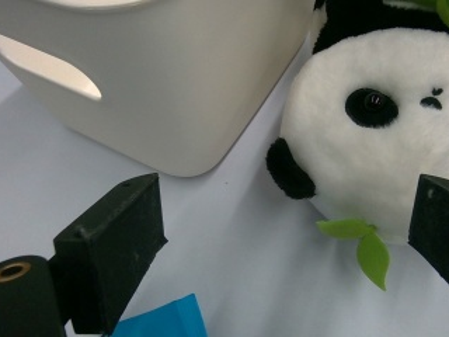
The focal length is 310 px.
- Check the length of the small green leaf at <372, 249>. Give it in cm. Digits only.
= 2.9
- Please tell me the depth of the small green leaf at <372, 249> as seen from the camera. Give it in cm. Digits only.
= 17.2
